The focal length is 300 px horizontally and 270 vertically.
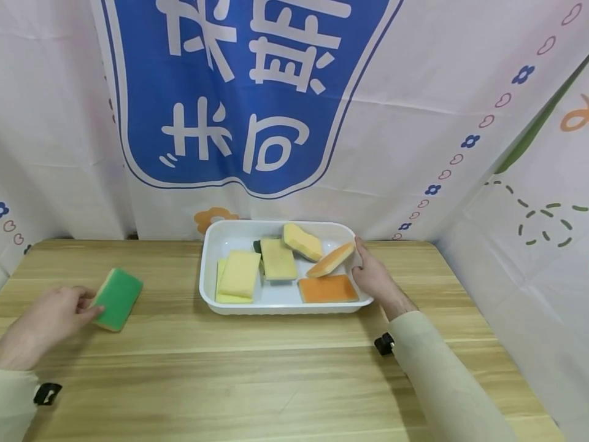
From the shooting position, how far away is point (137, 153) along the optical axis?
49.6 cm

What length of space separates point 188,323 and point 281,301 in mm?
189

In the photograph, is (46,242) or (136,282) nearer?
(136,282)

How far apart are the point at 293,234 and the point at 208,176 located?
0.776 ft

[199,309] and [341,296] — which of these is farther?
[341,296]

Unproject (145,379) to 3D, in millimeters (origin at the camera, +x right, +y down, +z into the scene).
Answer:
(-244, 288, 464)

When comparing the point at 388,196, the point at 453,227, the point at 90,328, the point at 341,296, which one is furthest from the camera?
the point at 453,227

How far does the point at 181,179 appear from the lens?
0.56 metres

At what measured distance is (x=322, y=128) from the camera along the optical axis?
54.1 cm

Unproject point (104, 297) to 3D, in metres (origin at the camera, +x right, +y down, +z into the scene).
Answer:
(-0.349, 0.157, 0.515)

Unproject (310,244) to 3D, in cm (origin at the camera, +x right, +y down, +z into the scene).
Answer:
(3.7, 6.2, 70.6)

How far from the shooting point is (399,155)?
24.82 inches

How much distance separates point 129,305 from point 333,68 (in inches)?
23.09

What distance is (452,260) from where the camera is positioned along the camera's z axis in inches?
32.19

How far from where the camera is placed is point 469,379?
44.6 centimetres

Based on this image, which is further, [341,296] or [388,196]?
[388,196]

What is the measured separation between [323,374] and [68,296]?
0.44 metres

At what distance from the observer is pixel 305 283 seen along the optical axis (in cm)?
65.9

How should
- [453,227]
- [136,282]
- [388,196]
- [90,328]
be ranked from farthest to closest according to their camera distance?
[453,227] → [388,196] → [136,282] → [90,328]

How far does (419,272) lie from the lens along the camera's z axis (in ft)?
2.49

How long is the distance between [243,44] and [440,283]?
695mm

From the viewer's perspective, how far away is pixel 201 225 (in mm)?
681

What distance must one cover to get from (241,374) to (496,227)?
2.082ft
